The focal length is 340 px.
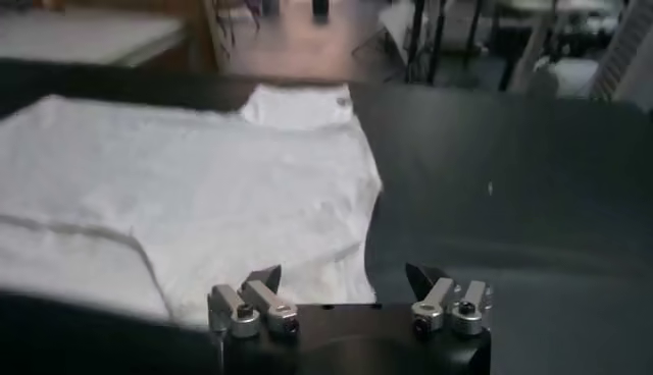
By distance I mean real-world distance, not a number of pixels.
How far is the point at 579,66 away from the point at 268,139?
2.694 metres

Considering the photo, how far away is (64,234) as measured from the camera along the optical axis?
0.362m

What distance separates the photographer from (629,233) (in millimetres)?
362

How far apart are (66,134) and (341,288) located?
0.514 metres

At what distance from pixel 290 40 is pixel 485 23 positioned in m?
2.208

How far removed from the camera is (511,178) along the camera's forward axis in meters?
0.439

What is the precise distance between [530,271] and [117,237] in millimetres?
425

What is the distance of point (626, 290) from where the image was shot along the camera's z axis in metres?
0.309

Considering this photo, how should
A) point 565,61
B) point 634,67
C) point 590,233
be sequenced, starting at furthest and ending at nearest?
1. point 565,61
2. point 634,67
3. point 590,233

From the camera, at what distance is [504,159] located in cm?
47.5

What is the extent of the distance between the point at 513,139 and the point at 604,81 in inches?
38.84

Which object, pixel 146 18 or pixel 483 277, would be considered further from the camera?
pixel 146 18

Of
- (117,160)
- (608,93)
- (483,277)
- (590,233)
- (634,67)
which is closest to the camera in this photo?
(483,277)

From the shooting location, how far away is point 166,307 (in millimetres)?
295

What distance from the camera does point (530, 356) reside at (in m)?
0.264

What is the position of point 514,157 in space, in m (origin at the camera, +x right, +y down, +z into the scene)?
(0.266, -0.050, 0.477)

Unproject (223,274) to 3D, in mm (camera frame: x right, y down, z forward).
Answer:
(-100, 79, 321)

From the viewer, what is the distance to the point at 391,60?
3.231 metres

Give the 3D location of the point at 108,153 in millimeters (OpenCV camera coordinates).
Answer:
(-320, -57, 485)

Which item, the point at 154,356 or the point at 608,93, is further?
the point at 608,93

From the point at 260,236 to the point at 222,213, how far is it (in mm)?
61

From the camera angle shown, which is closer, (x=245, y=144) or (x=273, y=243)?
(x=273, y=243)

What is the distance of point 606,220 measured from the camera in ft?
1.244
